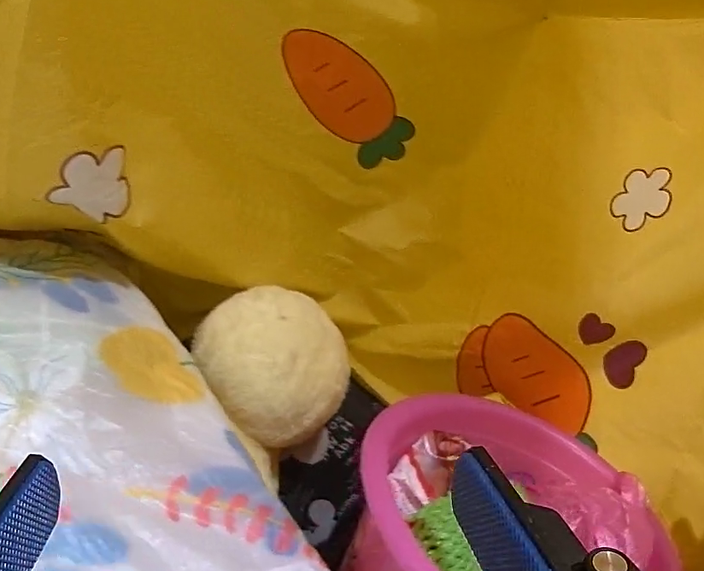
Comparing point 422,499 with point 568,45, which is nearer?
point 422,499

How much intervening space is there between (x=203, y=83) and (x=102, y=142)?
0.368 feet

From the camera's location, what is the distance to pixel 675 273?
0.410 metres

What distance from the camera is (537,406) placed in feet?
1.741

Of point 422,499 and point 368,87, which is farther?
point 368,87

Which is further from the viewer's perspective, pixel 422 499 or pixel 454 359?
pixel 454 359

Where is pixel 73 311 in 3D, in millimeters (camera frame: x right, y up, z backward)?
(-199, -17, -336)

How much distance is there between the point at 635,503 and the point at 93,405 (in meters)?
0.392

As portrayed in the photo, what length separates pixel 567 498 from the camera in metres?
0.373

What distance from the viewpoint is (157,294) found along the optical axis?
1.518 ft

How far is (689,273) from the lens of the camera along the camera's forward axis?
0.402m

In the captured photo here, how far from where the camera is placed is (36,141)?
0.937ft

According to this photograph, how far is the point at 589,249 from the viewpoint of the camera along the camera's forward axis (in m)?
0.466

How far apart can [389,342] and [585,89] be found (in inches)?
14.49

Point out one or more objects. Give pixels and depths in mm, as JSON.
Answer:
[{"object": "pale fuzzy ball", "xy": [270, 377], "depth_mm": 408}, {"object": "floral sheet", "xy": [108, 425], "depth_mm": 279}, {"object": "yellow carrot-print cloth", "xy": [262, 32], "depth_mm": 421}]

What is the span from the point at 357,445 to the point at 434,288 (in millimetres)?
198

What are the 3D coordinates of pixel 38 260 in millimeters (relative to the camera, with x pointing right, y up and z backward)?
(-252, 24, -368)

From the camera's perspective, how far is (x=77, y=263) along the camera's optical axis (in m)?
0.397
